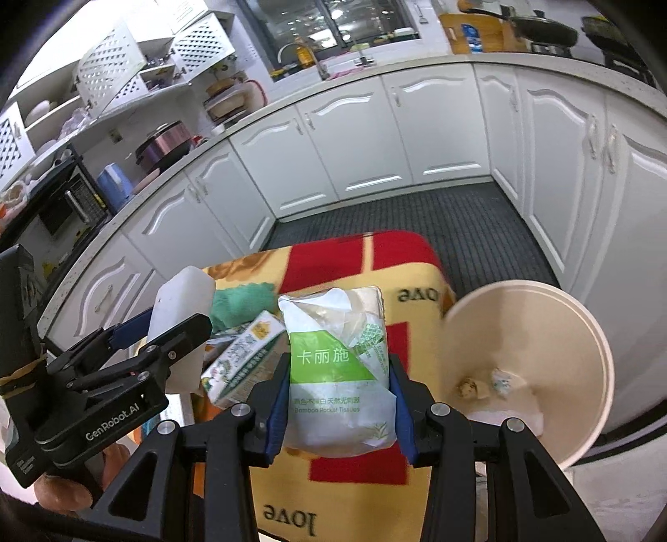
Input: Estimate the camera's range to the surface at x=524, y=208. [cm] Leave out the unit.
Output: 80.3
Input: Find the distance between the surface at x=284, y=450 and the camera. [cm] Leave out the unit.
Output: 20.9
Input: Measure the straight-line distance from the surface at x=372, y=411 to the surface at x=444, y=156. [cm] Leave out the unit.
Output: 140.7
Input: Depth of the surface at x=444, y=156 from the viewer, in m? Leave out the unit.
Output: 1.122
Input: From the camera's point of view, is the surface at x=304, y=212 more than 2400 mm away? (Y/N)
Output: N
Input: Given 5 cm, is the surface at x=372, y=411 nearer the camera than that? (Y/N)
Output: N
